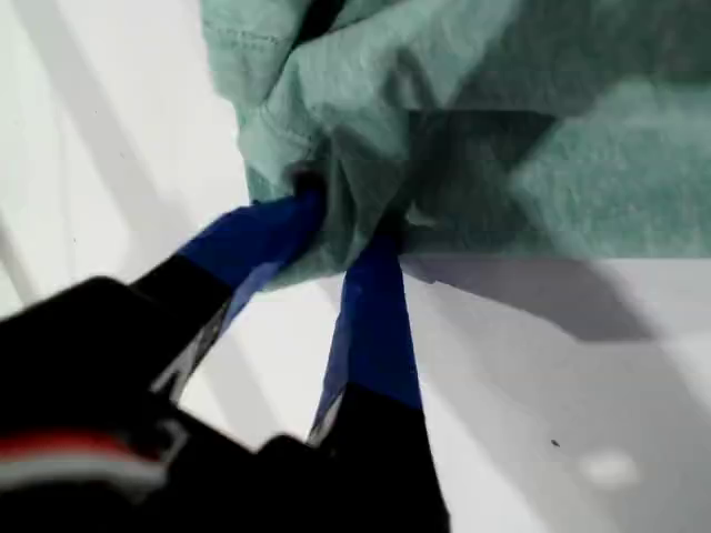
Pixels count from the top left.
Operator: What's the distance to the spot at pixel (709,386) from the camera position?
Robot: 124 mm
